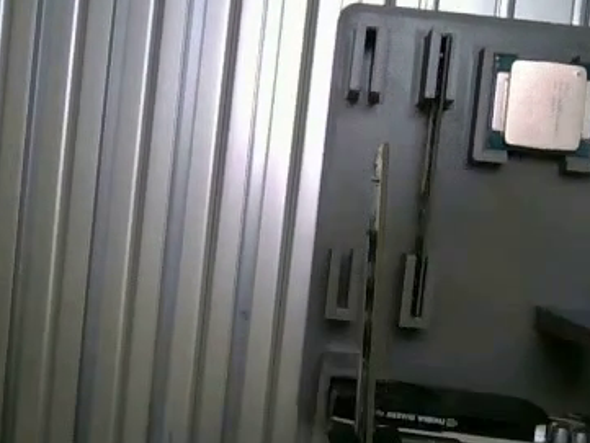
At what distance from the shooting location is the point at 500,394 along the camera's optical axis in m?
0.327

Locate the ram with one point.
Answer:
(376,283)

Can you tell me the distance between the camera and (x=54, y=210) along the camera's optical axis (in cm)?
34.3

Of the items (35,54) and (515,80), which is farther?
(35,54)

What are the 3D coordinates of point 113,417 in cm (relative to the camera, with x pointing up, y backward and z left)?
(-10.5, -33.9, 9.6)

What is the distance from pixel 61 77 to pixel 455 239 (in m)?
0.223

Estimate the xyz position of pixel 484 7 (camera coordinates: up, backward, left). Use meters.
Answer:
(0.110, -0.335, -0.098)

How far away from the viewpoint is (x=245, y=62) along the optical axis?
1.119 feet

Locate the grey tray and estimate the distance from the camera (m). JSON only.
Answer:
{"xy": [507, 265], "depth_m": 0.328}

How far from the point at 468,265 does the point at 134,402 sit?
18.9 cm

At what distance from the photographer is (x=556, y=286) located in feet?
1.072

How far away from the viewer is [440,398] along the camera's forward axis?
283mm

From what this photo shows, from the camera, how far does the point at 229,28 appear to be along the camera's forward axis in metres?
0.342

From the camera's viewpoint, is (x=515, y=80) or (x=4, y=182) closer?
(x=515, y=80)

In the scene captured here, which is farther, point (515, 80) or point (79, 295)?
point (79, 295)

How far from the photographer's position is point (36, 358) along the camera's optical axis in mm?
341

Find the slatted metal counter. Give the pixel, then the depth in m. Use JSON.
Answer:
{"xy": [35, 265], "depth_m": 0.343}

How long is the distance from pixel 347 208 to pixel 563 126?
0.113 meters

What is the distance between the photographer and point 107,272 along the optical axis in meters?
0.341

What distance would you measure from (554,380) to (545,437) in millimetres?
74
